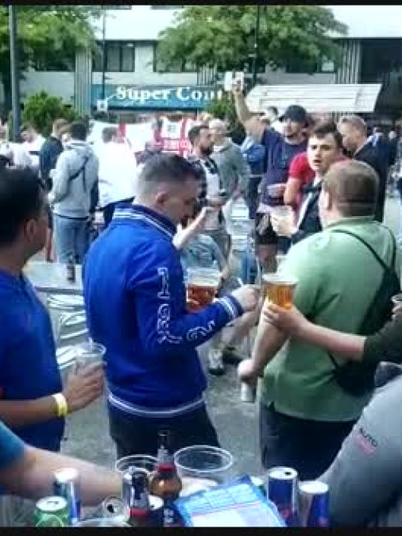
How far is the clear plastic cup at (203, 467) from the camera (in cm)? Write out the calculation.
Opposite edges: (173, 461), (235, 461)
True span ~ 16.7 cm
Apparent span = 235 - 173 = 62 px
Focal length ~ 790 px
Depth = focal length * true span / apparent span = 790 * 16.7 / 62 = 212.8 cm
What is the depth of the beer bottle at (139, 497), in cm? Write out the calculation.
Opposite edges: (141, 470), (139, 526)
True span ~ 13.1 cm
Apparent span = sqrt((141 - 139)**2 + (526 - 470)**2) = 56 px
Depth = focal length * true span / apparent span = 790 * 13.1 / 56 = 184.8 cm
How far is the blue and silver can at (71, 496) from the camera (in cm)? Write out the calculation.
Opposite edges: (65, 468), (71, 525)
True span ~ 14.3 cm
Apparent span = sqrt((71 - 65)**2 + (525 - 468)**2) = 57 px
Depth = focal length * true span / apparent span = 790 * 14.3 / 57 = 198.2 cm
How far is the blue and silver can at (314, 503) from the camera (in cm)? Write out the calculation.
Opposite edges: (313, 480), (314, 527)
True span ~ 11.0 cm
Apparent span = sqrt((314 - 313)**2 + (527 - 480)**2) = 47 px
Depth = focal length * true span / apparent span = 790 * 11.0 / 47 = 184.9 cm
